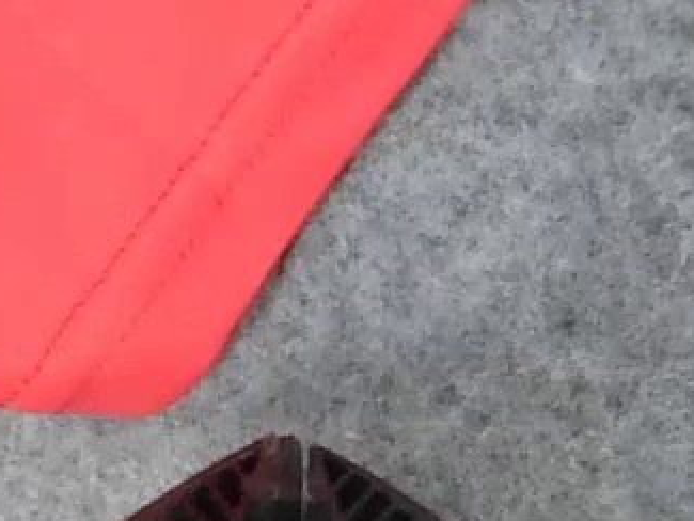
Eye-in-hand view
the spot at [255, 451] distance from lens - 4.9 inches
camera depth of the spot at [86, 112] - 5.4 inches
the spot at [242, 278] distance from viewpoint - 5.5 inches
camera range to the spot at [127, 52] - 5.5 inches
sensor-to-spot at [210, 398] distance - 5.5 inches
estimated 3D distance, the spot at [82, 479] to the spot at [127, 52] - 2.4 inches
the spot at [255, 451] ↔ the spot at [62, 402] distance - 1.2 inches
